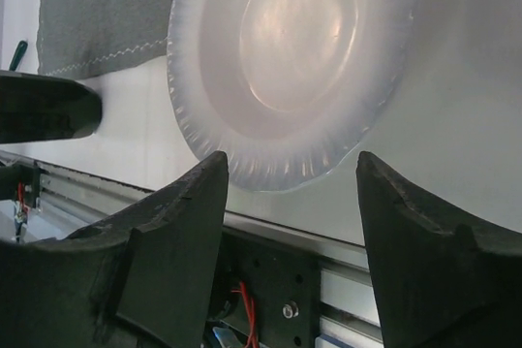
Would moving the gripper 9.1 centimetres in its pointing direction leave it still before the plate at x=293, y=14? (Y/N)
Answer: Y.
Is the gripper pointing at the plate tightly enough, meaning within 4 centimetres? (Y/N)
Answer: Y.
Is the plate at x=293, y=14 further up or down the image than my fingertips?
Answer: Up.
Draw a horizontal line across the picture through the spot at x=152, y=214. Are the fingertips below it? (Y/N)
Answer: N.
